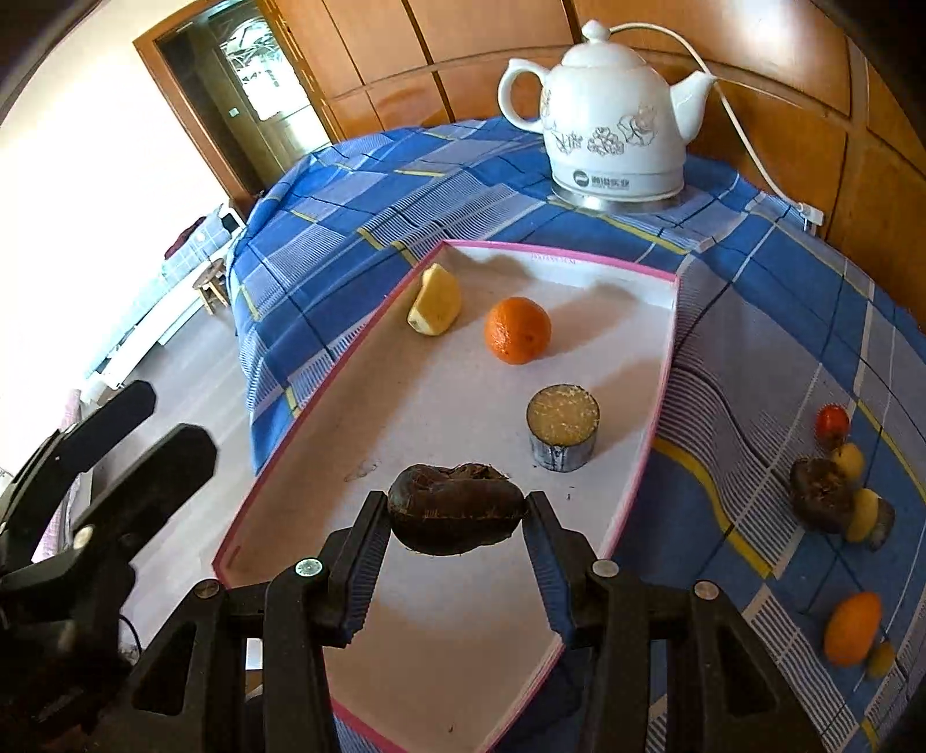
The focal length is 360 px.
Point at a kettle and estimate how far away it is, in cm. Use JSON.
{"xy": [615, 126], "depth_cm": 20.8}
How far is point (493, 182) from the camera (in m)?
0.362
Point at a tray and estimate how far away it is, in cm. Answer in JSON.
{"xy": [455, 649], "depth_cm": 14.0}
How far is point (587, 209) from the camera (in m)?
0.292
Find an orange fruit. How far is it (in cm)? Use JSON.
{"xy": [519, 328], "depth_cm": 19.0}
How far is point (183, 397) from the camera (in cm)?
137.2
